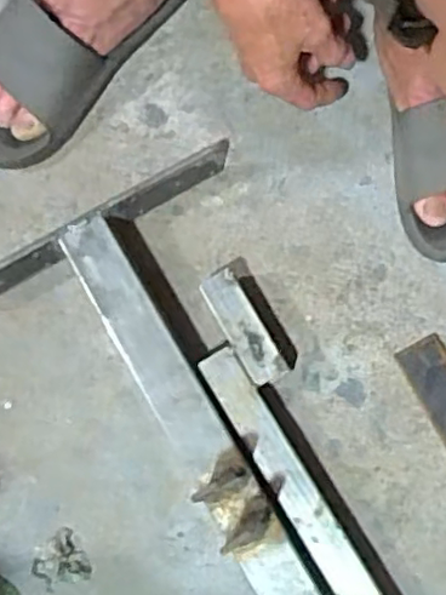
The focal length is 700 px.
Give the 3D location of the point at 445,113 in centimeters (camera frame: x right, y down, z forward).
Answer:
(18.0, -14.8, 54.2)

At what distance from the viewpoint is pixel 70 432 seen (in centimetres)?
58.1

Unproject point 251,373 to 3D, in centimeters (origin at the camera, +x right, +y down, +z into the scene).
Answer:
(2.4, 5.9, 54.1)

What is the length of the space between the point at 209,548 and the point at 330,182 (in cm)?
31.5

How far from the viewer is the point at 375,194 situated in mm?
592

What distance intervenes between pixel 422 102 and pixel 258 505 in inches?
13.40

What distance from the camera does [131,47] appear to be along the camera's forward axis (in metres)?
0.645

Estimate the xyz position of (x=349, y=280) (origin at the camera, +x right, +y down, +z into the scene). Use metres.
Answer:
(0.108, -0.014, 0.577)

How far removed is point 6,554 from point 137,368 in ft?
0.574

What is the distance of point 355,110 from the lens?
0.611 meters

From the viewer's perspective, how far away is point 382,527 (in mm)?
526

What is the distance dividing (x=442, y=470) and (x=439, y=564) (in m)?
0.070

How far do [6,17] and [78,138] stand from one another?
0.109 meters

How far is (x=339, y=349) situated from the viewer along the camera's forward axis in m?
0.565

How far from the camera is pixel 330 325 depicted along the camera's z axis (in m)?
0.571

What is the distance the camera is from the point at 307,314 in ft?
1.887

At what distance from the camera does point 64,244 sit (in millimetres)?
572
